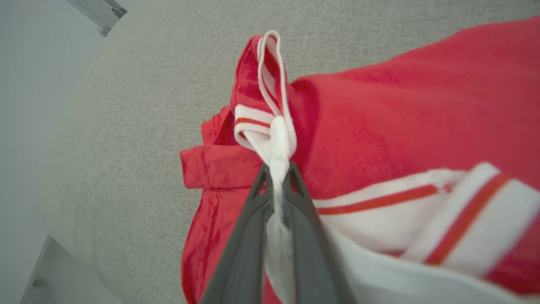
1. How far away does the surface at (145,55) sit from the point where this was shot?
About 30.2 centimetres.
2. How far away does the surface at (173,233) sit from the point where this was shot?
About 18.1 centimetres.
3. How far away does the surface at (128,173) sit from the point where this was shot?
About 22.7 centimetres.
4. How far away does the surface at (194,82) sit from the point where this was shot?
About 23.0 centimetres.
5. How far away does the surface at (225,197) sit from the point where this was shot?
About 15.0 centimetres.
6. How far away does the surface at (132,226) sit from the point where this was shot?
About 20.6 centimetres.
